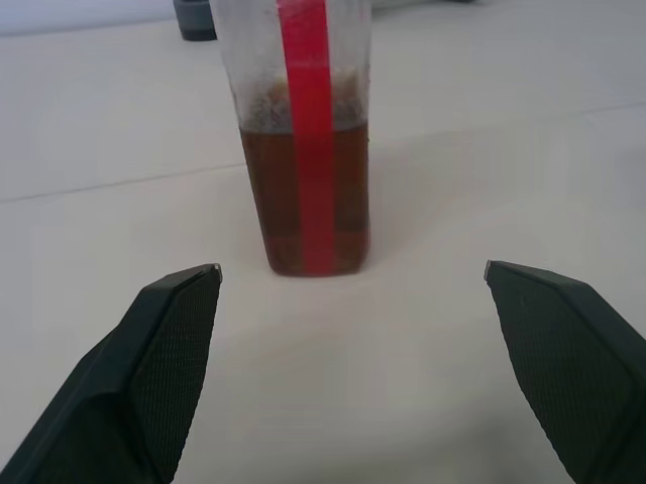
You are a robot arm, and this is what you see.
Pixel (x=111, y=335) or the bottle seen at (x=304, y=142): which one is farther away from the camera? the bottle seen at (x=304, y=142)
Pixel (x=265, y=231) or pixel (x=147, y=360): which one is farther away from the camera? pixel (x=265, y=231)
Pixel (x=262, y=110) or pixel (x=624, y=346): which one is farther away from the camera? pixel (x=262, y=110)
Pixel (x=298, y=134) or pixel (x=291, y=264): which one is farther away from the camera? pixel (x=291, y=264)
